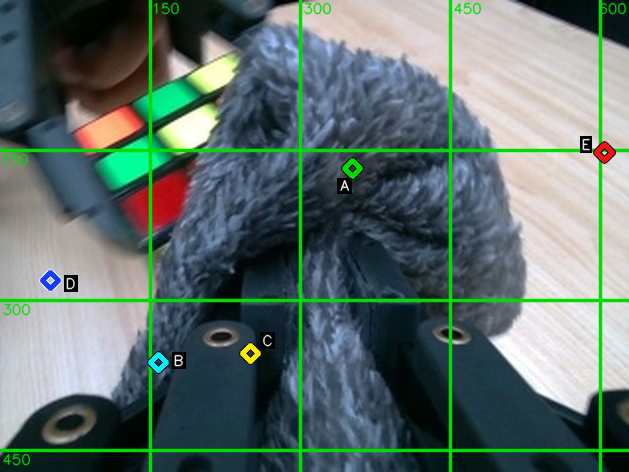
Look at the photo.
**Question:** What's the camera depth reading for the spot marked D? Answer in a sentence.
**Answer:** Along the camera's viewing axis, the spot marked D is 235 mm out.

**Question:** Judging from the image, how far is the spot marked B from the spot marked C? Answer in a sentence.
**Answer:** A string stretched from the spot marked B to the spot marked C would measure 26 mm.

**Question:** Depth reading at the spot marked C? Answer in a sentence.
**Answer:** The distance between the lens and the spot marked C is 62 mm.

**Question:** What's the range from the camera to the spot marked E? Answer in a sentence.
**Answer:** The spot marked E has a depth from the camera of 333 mm.

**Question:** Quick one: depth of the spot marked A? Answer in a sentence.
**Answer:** The spot marked A is at a depth of 76 mm.

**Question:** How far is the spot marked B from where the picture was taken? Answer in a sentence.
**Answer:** Looking through the camera, the spot marked B is about 78 mm away.

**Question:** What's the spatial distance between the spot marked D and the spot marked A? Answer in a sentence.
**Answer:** The distance separating the spot marked D and the spot marked A is roughly 229 mm.

